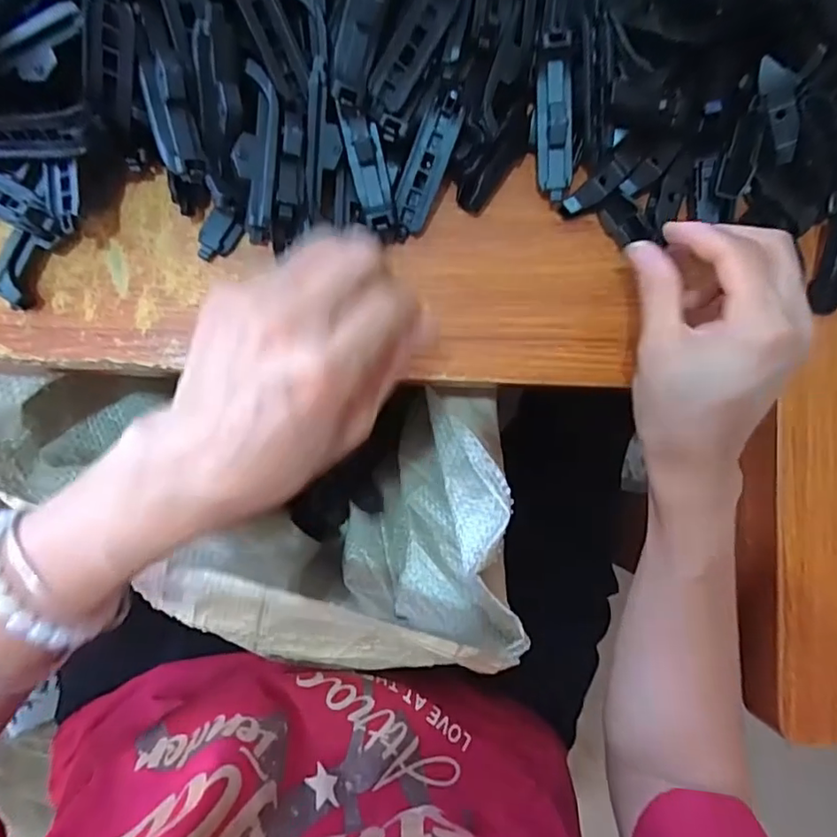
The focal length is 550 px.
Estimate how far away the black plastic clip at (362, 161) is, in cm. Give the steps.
Endpoints: (354, 111), (383, 233)
Real span ≈ 6.1 cm
Span in the image = √((383 − 354)² + (233 − 111)²) = 125 px
Depth = focal length × real span ÷ span in the image = 550 × 6.1 ÷ 125 = 26.8 cm
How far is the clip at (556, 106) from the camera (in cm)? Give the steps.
Endpoints: (552, 31), (555, 204)
Real span ≈ 8.9 cm
Span in the image = √((555 − 552)² + (204 − 31)²) = 173 px
Depth = focal length × real span ÷ span in the image = 550 × 8.9 ÷ 173 = 28.3 cm
